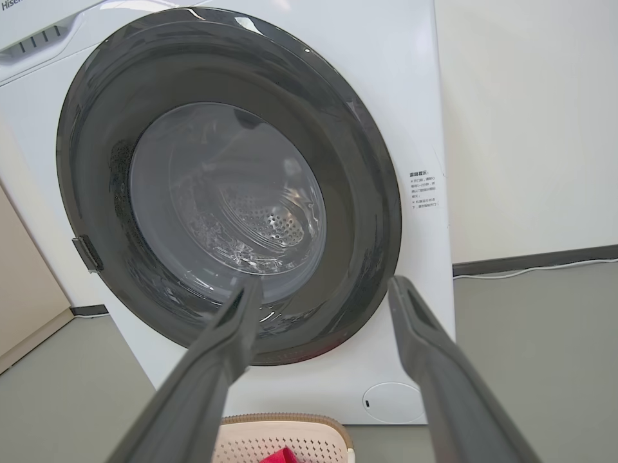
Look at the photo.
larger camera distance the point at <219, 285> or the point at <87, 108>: the point at <219, 285>
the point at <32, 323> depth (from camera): 989 millimetres
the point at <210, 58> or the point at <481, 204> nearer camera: the point at <210, 58>
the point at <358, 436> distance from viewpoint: 525 millimetres
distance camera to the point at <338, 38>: 313 millimetres
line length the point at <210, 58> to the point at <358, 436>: 595 millimetres
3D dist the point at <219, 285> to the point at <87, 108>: 283 millimetres
